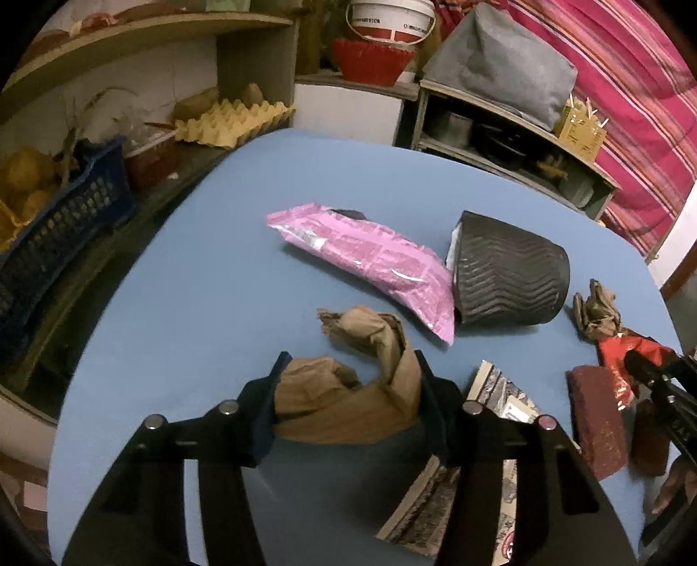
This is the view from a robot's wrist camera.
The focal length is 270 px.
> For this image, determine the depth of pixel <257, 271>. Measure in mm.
161 mm.
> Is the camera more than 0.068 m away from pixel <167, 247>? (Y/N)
Y.
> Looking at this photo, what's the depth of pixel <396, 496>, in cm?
9.1 cm.
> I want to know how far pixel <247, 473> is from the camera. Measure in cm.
9.1 cm.
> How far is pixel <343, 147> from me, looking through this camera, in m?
0.284 m.
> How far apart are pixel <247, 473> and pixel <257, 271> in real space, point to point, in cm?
11.7 cm.
